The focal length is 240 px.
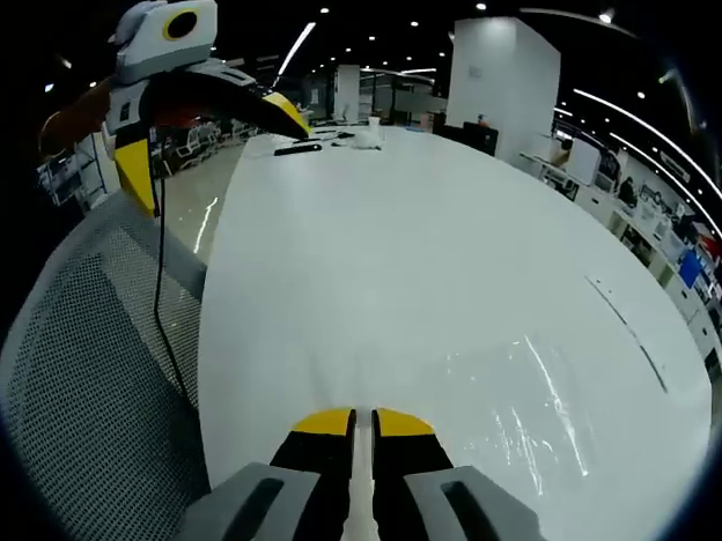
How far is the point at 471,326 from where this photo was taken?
0.221 meters

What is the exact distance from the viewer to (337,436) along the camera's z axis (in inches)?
2.98

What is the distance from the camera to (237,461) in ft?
0.377

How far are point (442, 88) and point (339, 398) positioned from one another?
11.611ft

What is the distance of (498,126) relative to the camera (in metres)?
1.929

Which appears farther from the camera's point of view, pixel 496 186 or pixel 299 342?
pixel 496 186

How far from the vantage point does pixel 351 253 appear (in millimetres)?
303

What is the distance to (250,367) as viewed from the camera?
0.178 meters

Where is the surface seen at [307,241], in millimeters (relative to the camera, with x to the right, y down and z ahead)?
(-72, -40, 321)

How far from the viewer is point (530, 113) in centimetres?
177.4

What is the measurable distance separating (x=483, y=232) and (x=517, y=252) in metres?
0.068

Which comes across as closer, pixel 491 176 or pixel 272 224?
pixel 272 224

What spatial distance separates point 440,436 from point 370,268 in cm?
19.2

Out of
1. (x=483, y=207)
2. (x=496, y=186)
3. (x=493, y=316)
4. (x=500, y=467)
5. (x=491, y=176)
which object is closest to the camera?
(x=500, y=467)

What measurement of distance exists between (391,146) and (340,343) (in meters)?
0.902

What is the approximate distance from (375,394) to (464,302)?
142 millimetres

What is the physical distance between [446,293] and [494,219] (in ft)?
0.892

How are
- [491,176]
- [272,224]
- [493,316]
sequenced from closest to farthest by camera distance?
[493,316] < [272,224] < [491,176]

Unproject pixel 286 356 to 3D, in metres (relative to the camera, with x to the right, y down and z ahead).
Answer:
(-0.063, 0.071, 0.188)

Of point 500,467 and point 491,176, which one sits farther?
point 491,176

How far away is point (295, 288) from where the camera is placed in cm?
25.2

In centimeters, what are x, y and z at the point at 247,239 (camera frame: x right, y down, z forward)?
(-16.3, -4.6, 32.3)

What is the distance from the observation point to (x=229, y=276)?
262 mm
